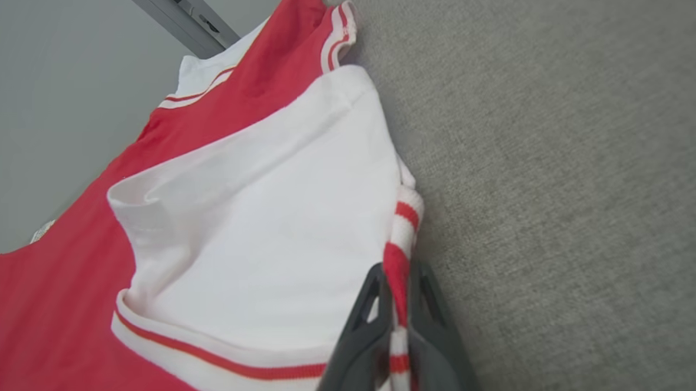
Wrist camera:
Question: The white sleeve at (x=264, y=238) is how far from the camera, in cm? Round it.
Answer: about 15 cm

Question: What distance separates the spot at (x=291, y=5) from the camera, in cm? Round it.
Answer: about 21 cm

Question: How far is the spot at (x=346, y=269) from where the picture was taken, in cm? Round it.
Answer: about 12 cm

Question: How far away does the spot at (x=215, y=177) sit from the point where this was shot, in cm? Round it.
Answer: about 17 cm

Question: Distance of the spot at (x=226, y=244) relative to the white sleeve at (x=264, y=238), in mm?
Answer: about 21 mm

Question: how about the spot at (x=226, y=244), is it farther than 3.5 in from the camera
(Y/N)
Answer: Y

